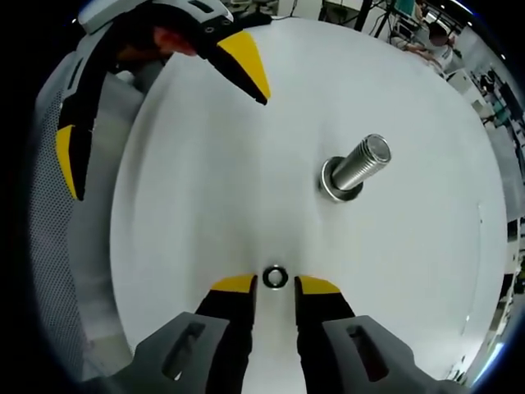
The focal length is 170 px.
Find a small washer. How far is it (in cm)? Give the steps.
Location: (275, 277)
Opposite edges: (262, 277), (287, 277)
Size in pixels = 287 - 262 = 25 px
True size ≈ 1.9 cm
Distance = focal length * true size / size in pixels = 170 * 1.9 / 25 = 12.9 cm
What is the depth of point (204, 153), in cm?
14.6
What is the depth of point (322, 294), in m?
0.078
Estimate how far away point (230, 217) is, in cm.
13.5
